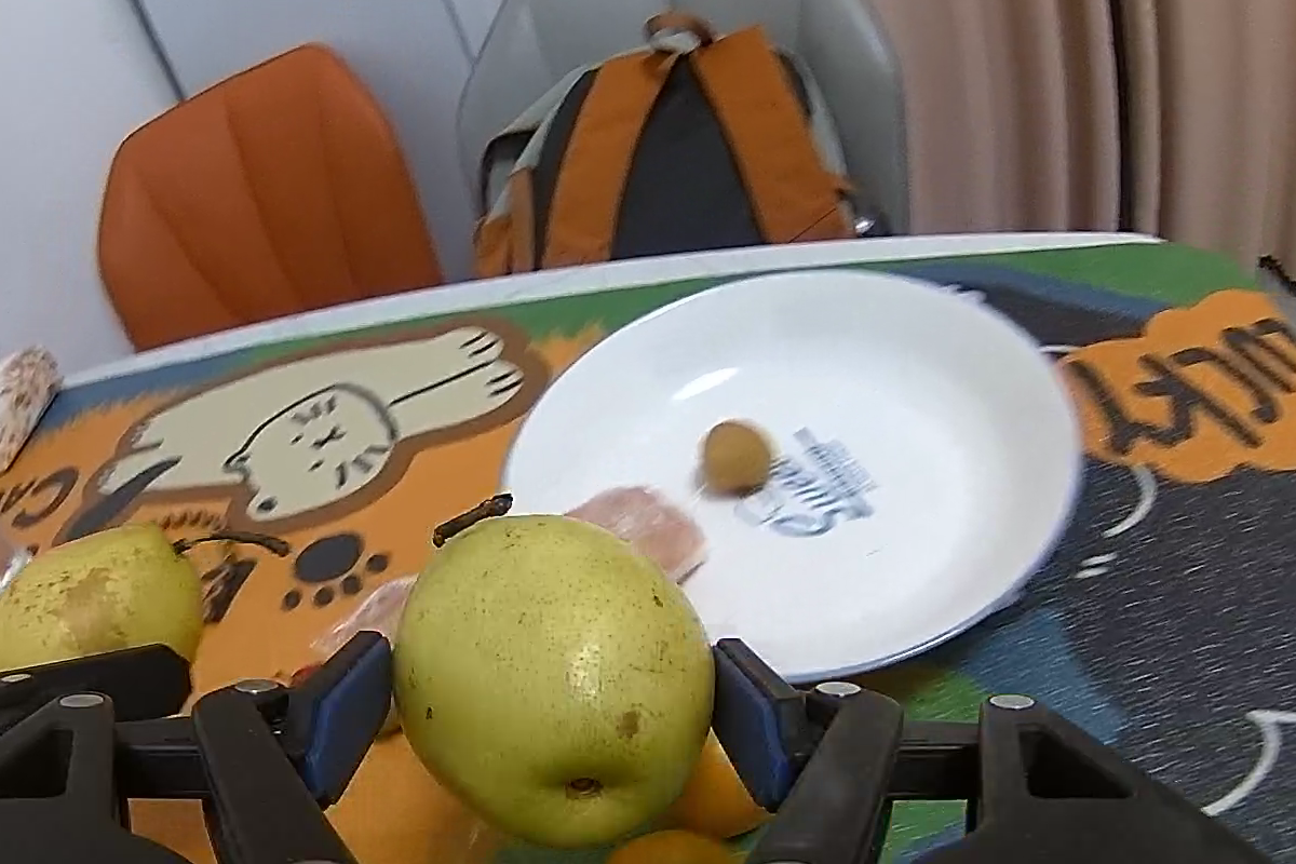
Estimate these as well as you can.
Would you mind estimating how wide the small brown round fruit at (x=736, y=451) is, in centimetres? Leave out the unit. Answer: 2.6
depth of the white plate at (x=921, y=486)
[centimetres] Leave out the unit. Answer: 27.3
What depth would a depth sensor at the camera report for the backpack at (x=693, y=139), in centimetres? Leave out the unit. Answer: 66.1
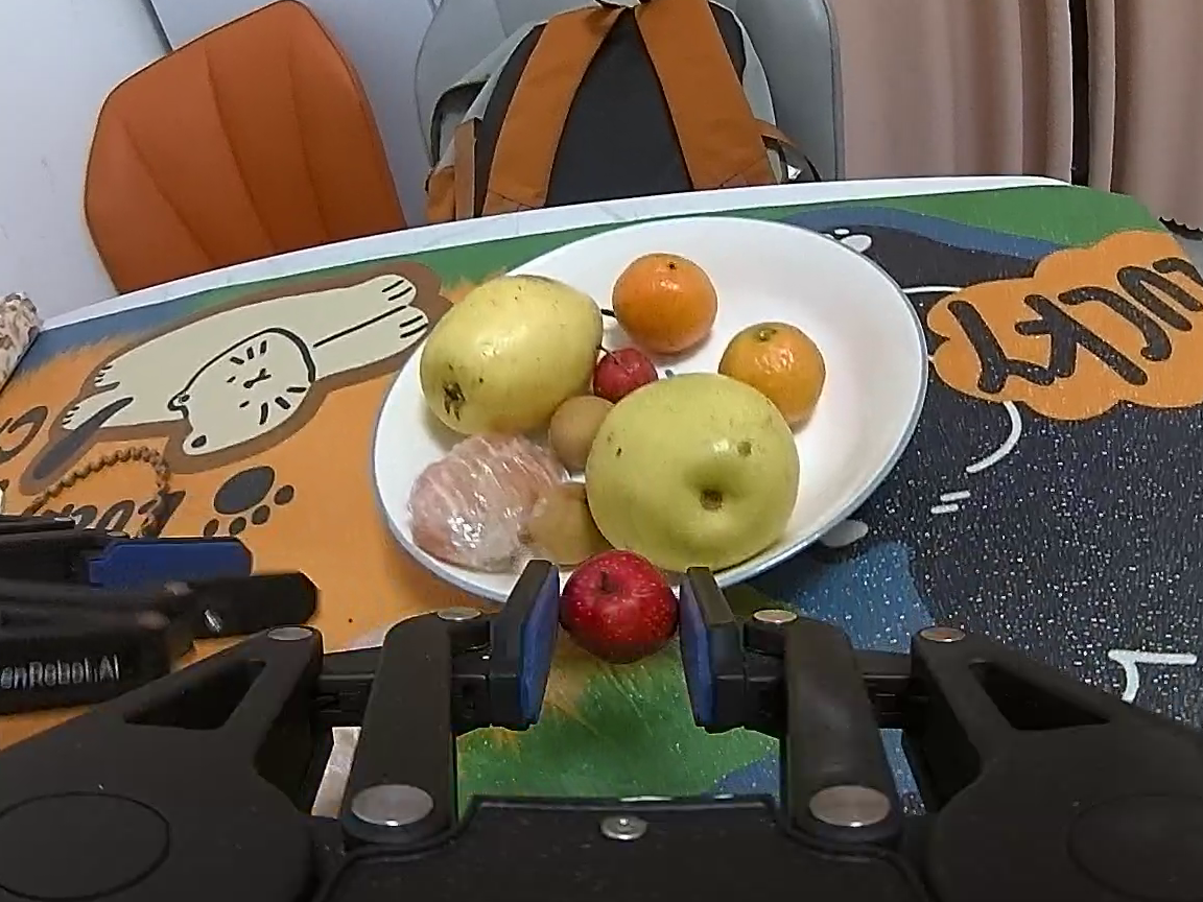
Would you mind estimating how wide the small red apple at (x=614, y=601) is, in centimetres? Leave out the unit. Answer: 1.8
depth of the fruit at (x=696, y=455)
[centimetres] Leave out the unit. Answer: 20.5
What depth would a depth sensor at the camera report for the white plate at (x=771, y=271), in centimetres? Leave out the unit. Answer: 32.8
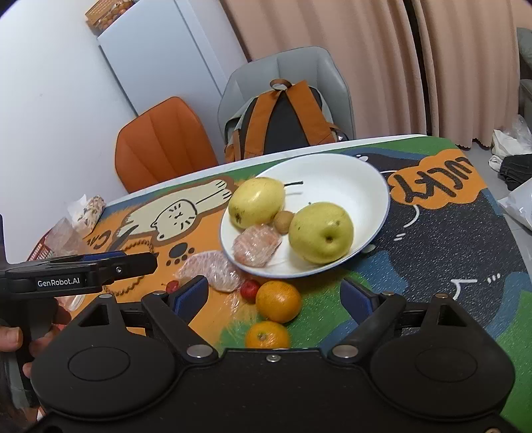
Would you mind estimating how wide the small orange at (x=278, y=301) is, in centimetres? Leave out the unit. Answer: 4.2
depth of the small orange at (x=278, y=301)
[centimetres] Leave out the unit. Answer: 21.0
What depth would a depth sensor at the camera report for the white plate at (x=344, y=181), in centimetres? Leave out the unit. Answer: 32.1
